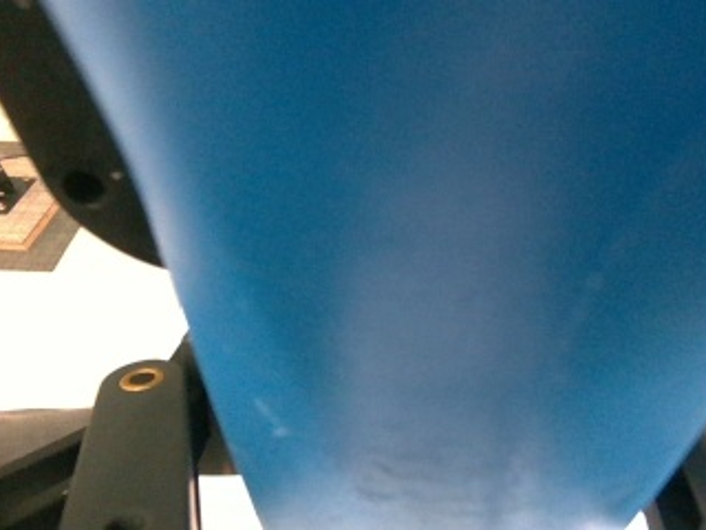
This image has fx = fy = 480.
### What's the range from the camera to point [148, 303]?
120.3 cm

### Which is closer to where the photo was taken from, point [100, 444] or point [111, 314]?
Point [100, 444]

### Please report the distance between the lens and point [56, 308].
118.8 cm

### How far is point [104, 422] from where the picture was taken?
6.8 cm

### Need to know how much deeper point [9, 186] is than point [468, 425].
139.9 cm

